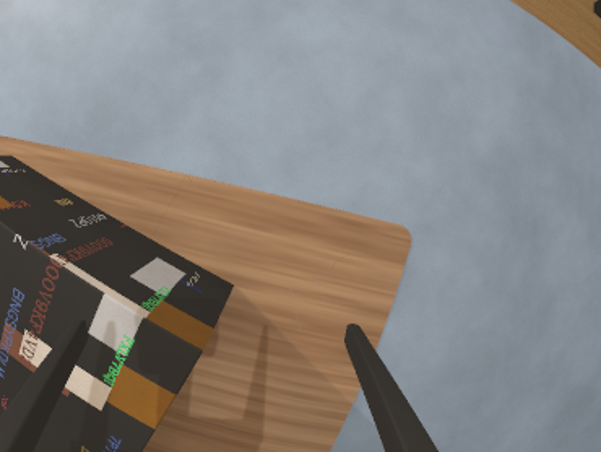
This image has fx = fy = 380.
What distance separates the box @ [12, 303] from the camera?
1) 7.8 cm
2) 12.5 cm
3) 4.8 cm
2
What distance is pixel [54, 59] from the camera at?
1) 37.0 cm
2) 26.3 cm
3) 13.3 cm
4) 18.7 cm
4
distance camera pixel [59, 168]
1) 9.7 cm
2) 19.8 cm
2
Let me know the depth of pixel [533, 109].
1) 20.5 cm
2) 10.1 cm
1
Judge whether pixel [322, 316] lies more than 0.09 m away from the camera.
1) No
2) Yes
2
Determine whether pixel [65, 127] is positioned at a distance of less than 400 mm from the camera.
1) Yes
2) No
1
